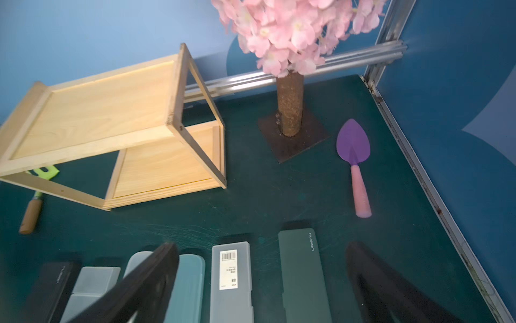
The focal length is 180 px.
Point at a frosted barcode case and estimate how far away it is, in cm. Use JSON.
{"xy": [232, 287], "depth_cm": 32.0}
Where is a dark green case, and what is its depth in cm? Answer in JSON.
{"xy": [305, 297], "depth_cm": 29.9}
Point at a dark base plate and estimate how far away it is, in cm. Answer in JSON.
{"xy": [285, 146], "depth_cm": 46.3}
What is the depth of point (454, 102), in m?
0.320
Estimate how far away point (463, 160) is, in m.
0.317
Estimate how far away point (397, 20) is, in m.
0.417
